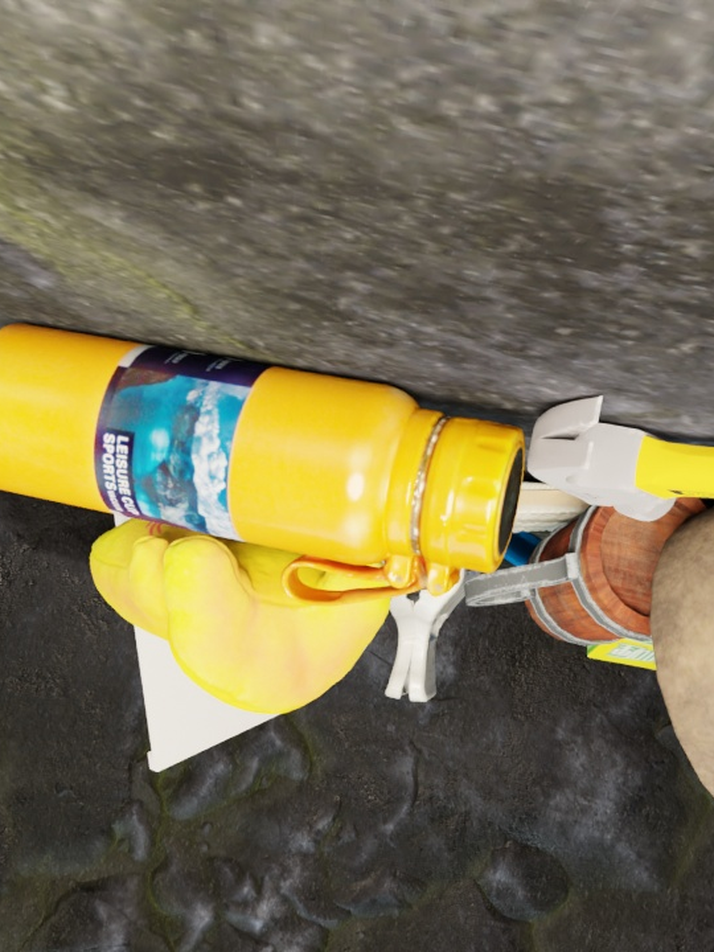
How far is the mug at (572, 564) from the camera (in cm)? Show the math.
Edge pixels: (466, 602), (705, 505)
True size: about 14.0 cm
Apparent size = sqrt((705 - 466)^2 + (602 - 505)^2) = 258 px
Focal length: about 1210 px
Depth = focal length * true size / apparent size = 1210 * 14.0 / 258 = 65.7 cm
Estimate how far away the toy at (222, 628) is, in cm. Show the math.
Edge pixels: (89, 554), (353, 666)
True size: about 15.2 cm
Apparent size = sqrt((353 - 89)^2 + (666 - 554)^2) = 287 px
Depth = focal length * true size / apparent size = 1210 * 15.2 / 287 = 64.1 cm
